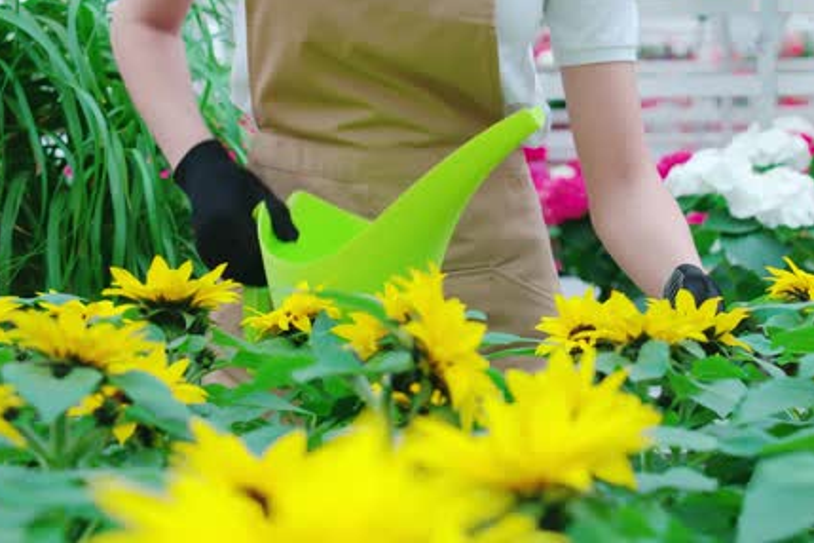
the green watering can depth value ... 1.54 m
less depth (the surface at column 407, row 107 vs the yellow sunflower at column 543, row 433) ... the yellow sunflower at column 543, row 433
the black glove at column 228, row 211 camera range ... 1.84 m
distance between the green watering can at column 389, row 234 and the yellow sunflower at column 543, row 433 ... 0.49 m
